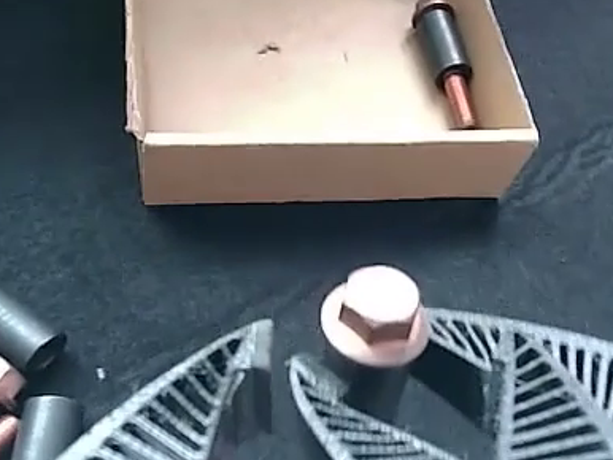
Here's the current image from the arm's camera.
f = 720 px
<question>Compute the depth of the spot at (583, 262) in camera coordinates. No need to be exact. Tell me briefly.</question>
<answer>Somewhere near 12 inches.</answer>
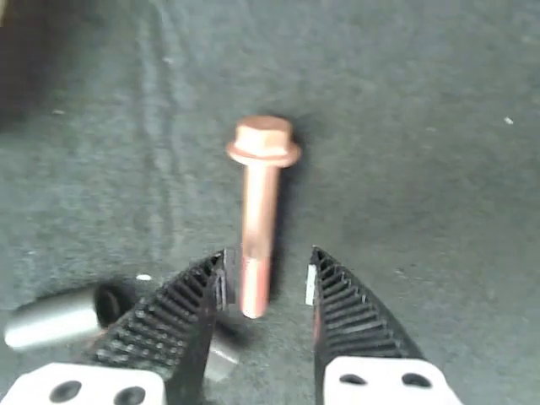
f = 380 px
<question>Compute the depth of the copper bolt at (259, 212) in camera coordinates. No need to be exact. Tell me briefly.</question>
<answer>Somewhere near 6 inches.</answer>
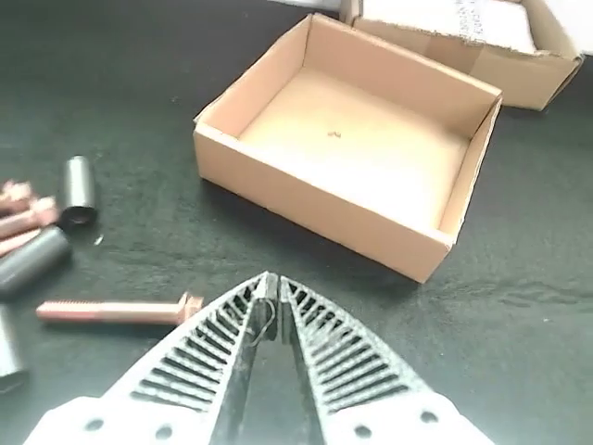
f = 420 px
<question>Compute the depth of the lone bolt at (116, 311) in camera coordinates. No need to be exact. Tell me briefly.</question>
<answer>Somewhere near 8 inches.</answer>
